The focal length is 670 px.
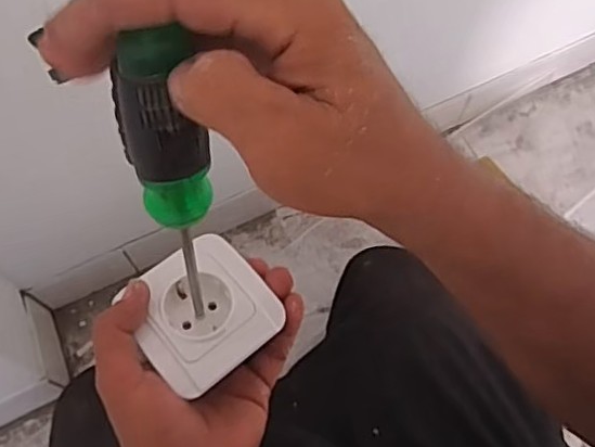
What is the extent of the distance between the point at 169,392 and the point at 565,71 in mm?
850

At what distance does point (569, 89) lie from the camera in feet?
3.318

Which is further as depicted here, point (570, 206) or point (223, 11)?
point (570, 206)

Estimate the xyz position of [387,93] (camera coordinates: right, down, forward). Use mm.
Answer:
(28, -41, 209)

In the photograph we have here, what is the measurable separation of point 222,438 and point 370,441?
10.41 inches

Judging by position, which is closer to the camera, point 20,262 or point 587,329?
point 587,329

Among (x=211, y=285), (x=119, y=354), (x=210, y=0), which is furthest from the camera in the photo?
(x=211, y=285)

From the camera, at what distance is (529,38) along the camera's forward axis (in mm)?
889

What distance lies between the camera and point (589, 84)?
101.6cm

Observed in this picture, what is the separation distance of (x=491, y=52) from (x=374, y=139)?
744mm

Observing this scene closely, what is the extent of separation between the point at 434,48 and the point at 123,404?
0.654 metres

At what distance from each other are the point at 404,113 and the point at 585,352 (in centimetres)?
14.2

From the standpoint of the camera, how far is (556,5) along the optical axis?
87.2cm

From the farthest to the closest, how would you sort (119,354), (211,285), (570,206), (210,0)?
(570,206)
(211,285)
(119,354)
(210,0)

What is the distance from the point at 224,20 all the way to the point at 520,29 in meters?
0.766

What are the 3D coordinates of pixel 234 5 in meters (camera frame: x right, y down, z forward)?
(-0.020, -0.068, 0.203)

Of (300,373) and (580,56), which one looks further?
(580,56)

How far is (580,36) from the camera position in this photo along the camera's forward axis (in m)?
0.945

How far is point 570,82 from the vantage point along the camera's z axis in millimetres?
1020

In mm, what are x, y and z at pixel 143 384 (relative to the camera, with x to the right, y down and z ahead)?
(-82, 85, 361)

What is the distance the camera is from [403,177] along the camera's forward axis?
8.73 inches

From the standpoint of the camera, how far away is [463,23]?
33.33 inches

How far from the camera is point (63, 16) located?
0.689 ft
